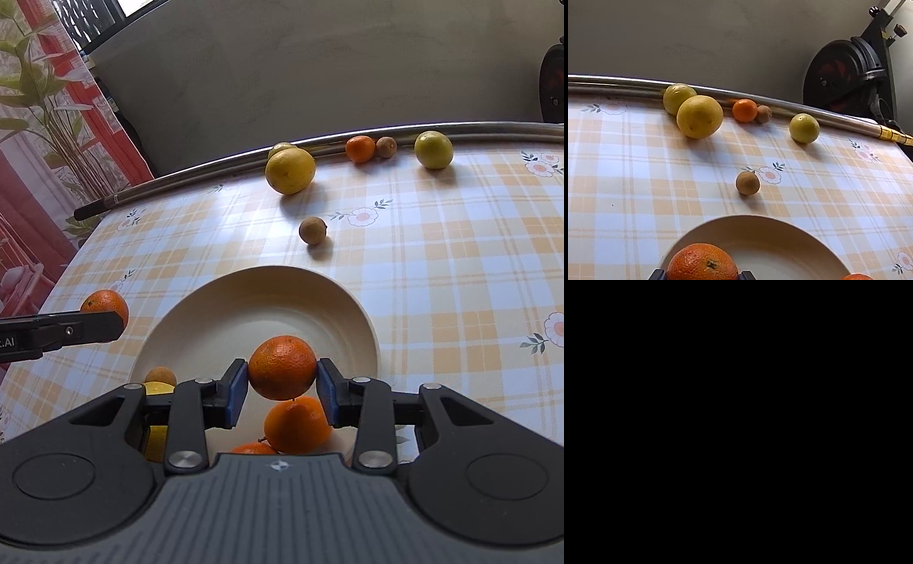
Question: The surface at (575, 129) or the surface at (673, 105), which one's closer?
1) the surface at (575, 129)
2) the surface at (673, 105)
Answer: 1

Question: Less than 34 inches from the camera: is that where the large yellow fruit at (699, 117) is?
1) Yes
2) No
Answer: 1

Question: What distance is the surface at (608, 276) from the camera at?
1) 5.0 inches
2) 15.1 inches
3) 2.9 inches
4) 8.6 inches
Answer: 4

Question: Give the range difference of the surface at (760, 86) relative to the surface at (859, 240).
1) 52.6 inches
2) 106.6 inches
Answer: 1

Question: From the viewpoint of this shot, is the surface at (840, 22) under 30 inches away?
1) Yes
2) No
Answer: 2

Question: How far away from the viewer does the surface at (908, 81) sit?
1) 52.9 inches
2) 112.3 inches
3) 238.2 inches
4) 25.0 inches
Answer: 1

